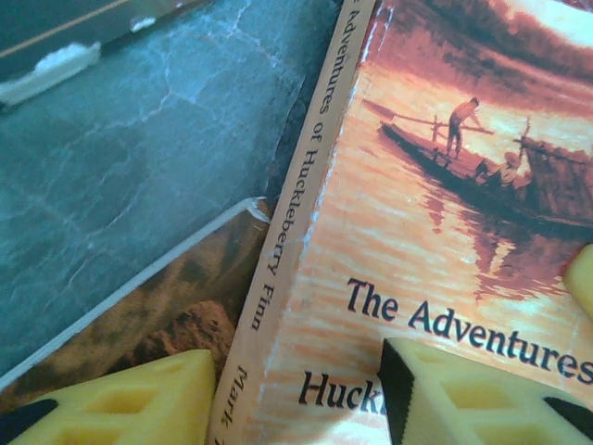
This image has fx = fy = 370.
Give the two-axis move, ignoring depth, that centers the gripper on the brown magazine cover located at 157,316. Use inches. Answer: 1.3 left and 0.6 up
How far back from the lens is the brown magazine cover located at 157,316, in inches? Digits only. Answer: 3.4
